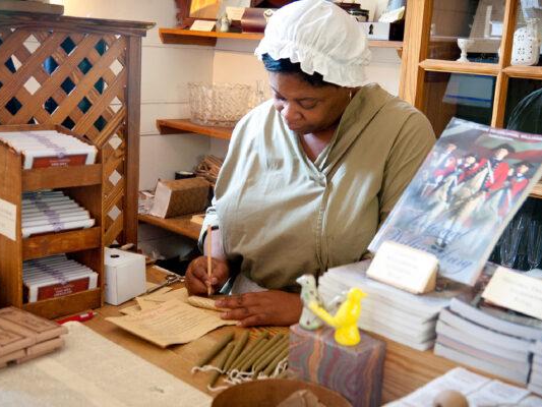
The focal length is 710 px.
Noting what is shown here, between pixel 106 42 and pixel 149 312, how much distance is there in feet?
2.83

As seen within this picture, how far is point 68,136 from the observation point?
1.85 meters

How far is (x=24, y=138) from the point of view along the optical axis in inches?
69.1

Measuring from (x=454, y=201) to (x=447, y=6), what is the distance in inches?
62.8

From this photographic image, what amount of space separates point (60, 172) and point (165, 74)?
7.31 ft

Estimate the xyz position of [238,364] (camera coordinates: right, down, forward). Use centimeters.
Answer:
(-7, 33, 145)

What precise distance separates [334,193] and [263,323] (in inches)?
15.1

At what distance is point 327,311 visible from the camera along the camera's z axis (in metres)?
1.16

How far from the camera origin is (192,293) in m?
1.85

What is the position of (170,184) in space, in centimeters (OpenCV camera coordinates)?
(-50, -9, 356)

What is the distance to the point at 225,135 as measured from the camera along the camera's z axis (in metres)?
3.41

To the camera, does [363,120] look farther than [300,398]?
Yes

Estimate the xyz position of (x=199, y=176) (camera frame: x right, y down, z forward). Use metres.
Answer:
(-0.39, -0.15, 3.85)

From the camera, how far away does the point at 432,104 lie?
2677 mm

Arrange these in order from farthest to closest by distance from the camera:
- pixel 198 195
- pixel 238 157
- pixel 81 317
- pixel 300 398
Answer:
pixel 198 195 > pixel 238 157 > pixel 81 317 > pixel 300 398

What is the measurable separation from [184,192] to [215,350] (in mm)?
2117

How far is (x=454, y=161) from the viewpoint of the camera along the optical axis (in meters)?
1.26

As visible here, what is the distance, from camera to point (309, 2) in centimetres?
178

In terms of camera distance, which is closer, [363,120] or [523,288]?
[523,288]

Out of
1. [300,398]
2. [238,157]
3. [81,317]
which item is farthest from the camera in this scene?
[238,157]

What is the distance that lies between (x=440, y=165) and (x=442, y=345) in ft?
1.07

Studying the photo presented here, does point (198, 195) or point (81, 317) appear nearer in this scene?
point (81, 317)

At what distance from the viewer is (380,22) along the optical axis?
2.80 meters
